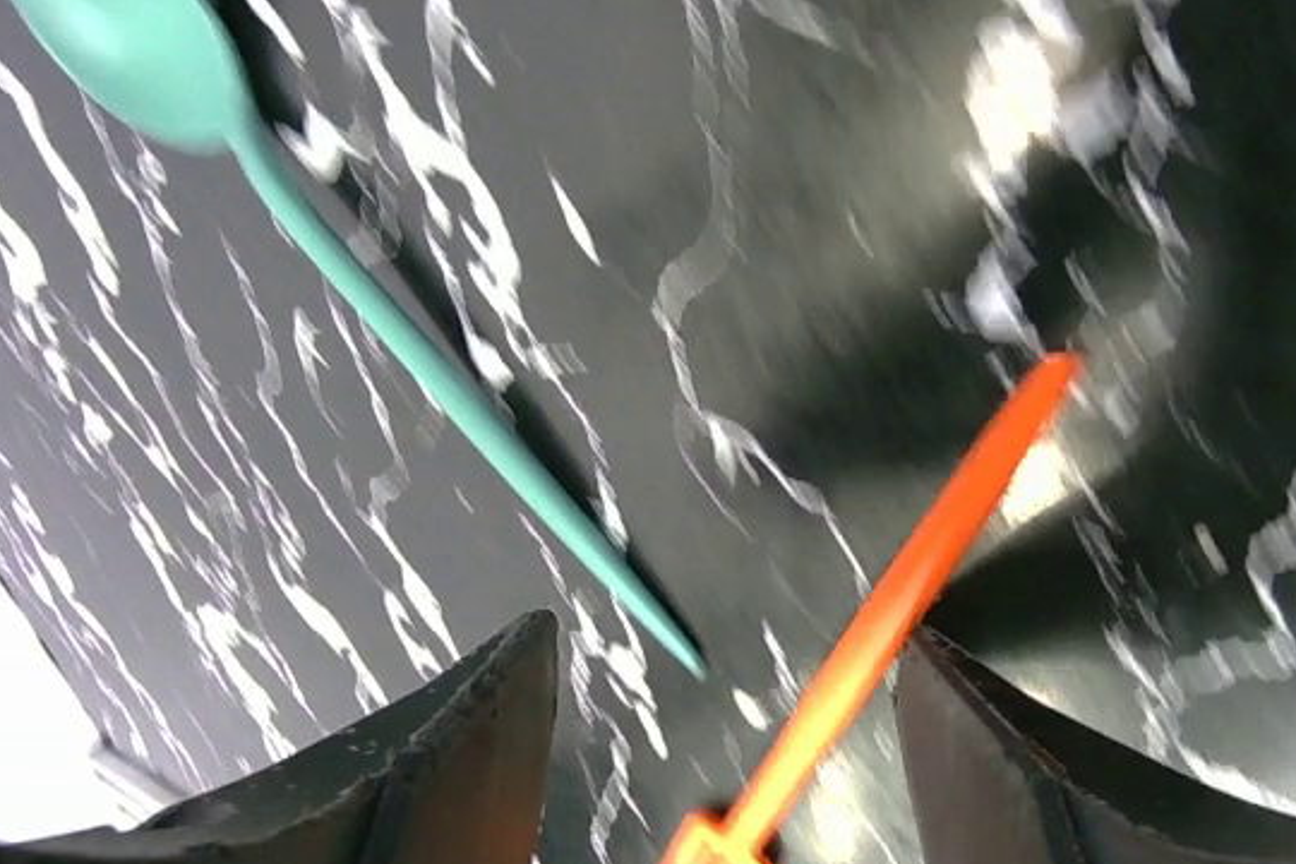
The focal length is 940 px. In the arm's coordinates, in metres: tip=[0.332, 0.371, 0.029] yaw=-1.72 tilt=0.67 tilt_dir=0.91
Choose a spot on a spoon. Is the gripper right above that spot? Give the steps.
Spoon: at (109, 6)
Going straight down, the gripper lands at: (778, 593)
Gap right in the image: about -0.126 m
Gap up in the image: about 0.087 m
Image right, in the arm's axes = (cos(yaw), sin(yaw)) = (cos(-1.72), sin(-1.72)) = (-0.149, -0.989)
Image up, in the arm's axes = (-sin(yaw), cos(yaw)) = (0.989, -0.149)
Move = gap right * image right + gap up * image up = -0.126 * (-0.149, -0.989) + 0.087 * (0.989, -0.149) = (0.105, 0.112) m
New position = tip + move = (0.332, 0.371) + (0.105, 0.112) = (0.437, 0.483) m
Distance to move = sqrt(0.105^2 + 0.112^2) = 0.154 m
Lined up (within 0.02 m)? 0.154 >= 0.02, so no
